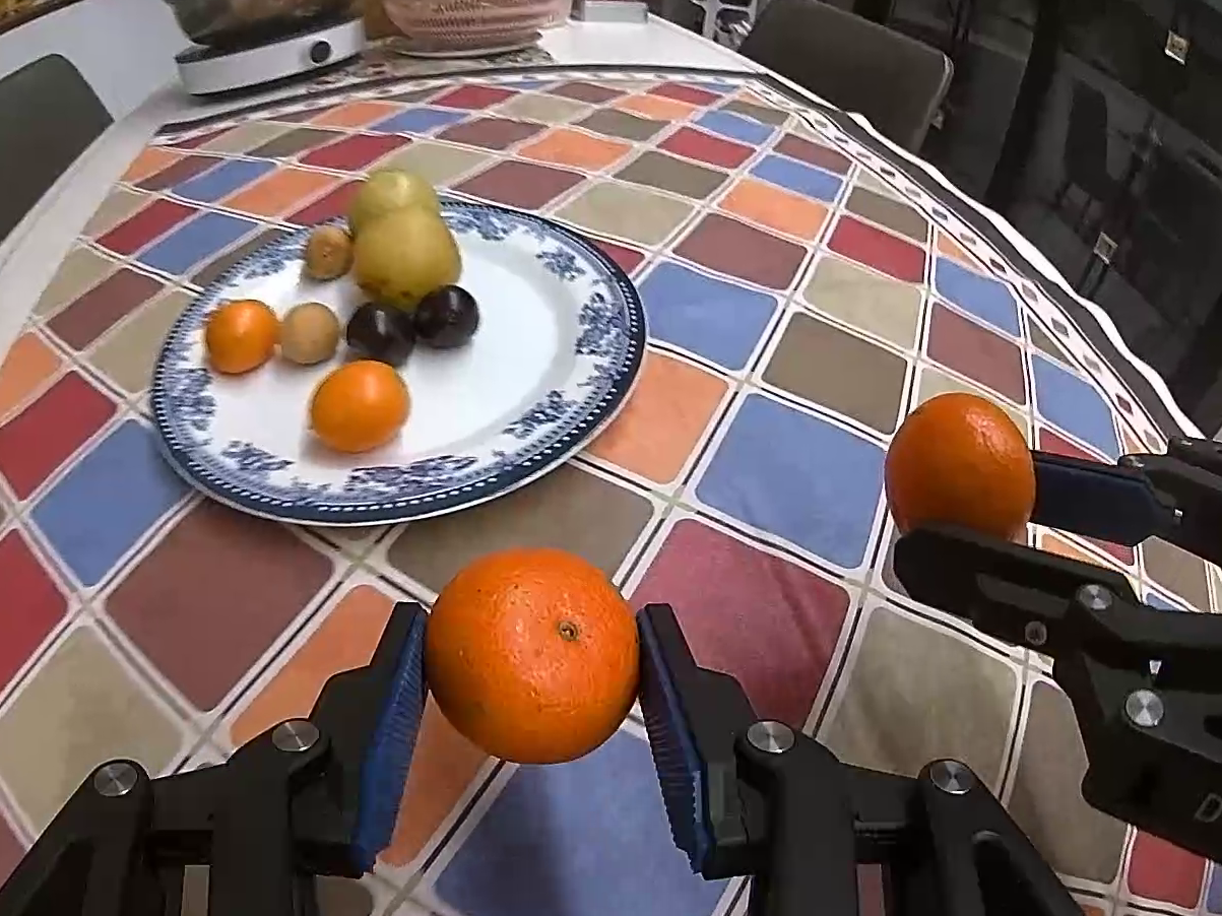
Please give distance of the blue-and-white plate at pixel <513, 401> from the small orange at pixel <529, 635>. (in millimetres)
146mm
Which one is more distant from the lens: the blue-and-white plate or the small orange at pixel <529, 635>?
the blue-and-white plate
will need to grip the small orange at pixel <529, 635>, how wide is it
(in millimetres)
38mm
